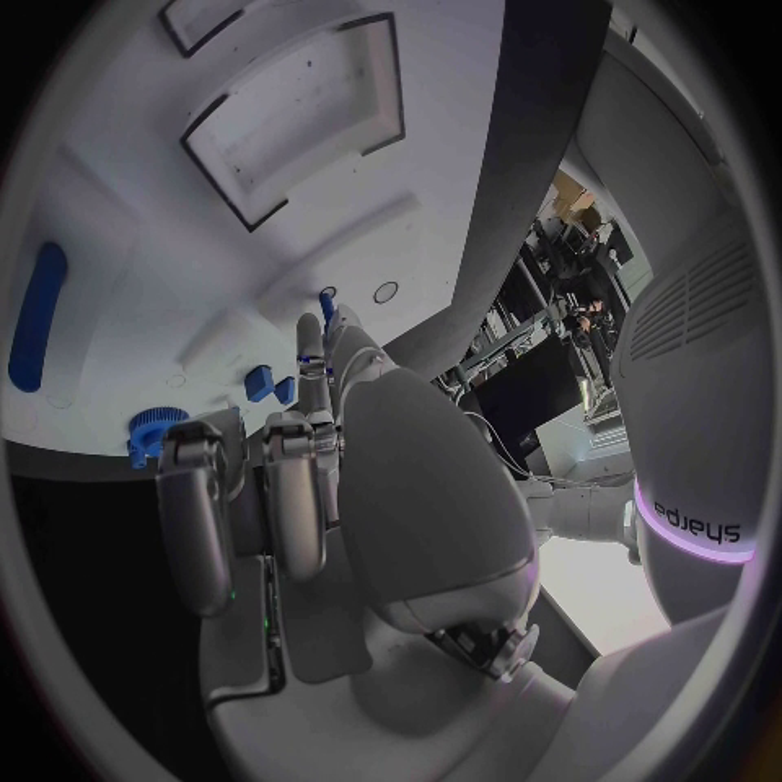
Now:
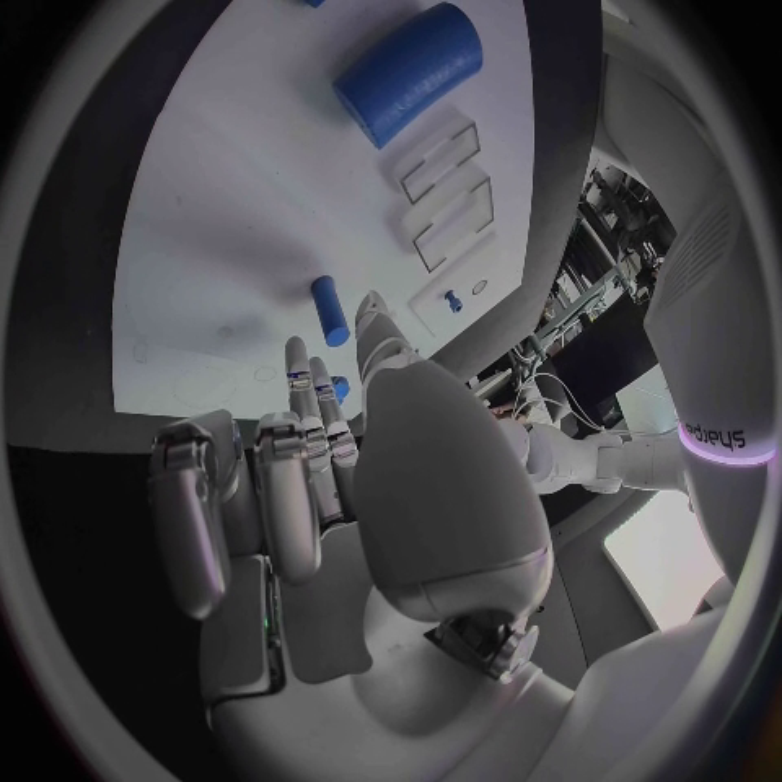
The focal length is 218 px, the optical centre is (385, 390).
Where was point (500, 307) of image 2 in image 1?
[422, 331]
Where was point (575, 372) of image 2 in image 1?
[498, 405]
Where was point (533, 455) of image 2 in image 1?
hidden
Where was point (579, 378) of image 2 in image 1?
[501, 411]
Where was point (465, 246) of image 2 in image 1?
[358, 211]
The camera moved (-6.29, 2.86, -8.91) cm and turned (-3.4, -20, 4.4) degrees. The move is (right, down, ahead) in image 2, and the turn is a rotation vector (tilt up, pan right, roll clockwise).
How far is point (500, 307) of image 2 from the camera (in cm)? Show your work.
In image 1: (422, 331)
Lens distortion: too large to triangulate
Depth by eye ≈ 35.7 cm
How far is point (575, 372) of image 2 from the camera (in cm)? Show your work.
In image 1: (498, 405)
Lens distortion: too large to triangulate
Depth by eye ≈ 108.5 cm
